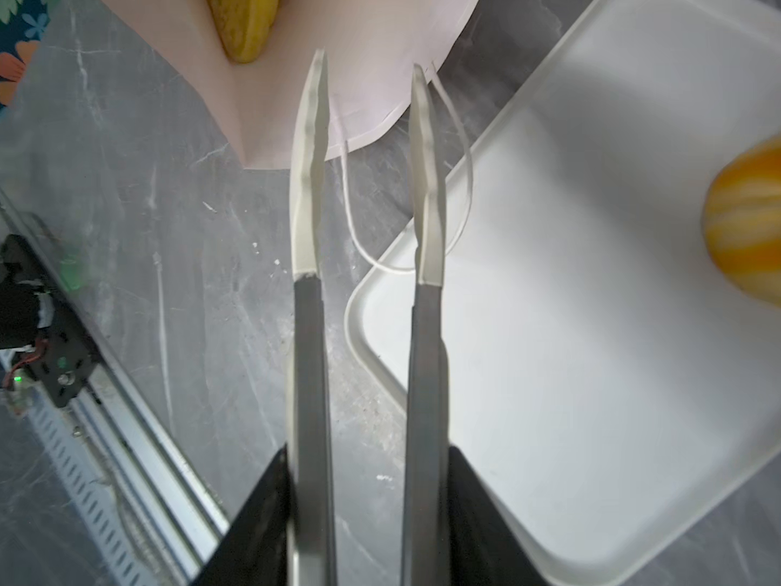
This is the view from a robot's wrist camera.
The tray at (610, 338) closer than 140 mm to the fingertips?
=> No.
